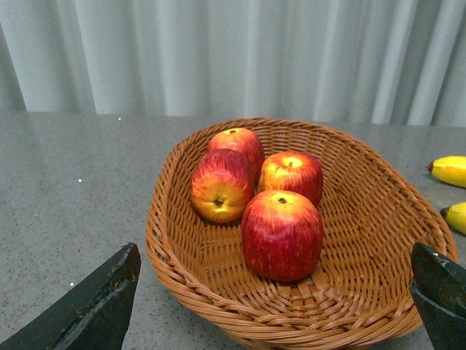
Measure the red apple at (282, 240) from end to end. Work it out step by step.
Real size: about 7.2 cm
Endpoints: (282, 191), (282, 281)
Apparent size = 281 - 191 = 90 px
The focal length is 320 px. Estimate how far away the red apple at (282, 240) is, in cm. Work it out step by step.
Distance = focal length * real size / apparent size = 320 * 7.2 / 90 = 25.6 cm
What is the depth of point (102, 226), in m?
0.345
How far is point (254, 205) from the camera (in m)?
0.263
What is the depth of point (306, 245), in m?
0.245
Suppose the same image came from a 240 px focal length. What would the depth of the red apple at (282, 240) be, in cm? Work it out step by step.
Distance = focal length * real size / apparent size = 240 * 7.2 / 90 = 19.2 cm
